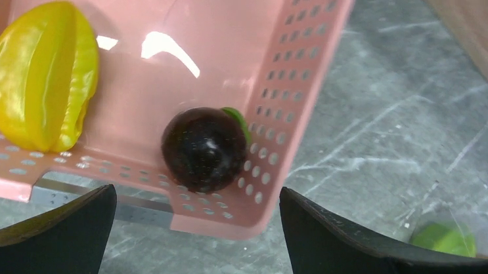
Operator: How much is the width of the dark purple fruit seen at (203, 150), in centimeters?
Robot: 6.1 centimeters
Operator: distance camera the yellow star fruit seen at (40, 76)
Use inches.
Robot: 6.4 inches
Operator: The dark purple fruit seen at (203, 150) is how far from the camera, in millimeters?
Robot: 192 millimeters
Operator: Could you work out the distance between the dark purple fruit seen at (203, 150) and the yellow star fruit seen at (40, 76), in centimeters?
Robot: 10.7 centimeters
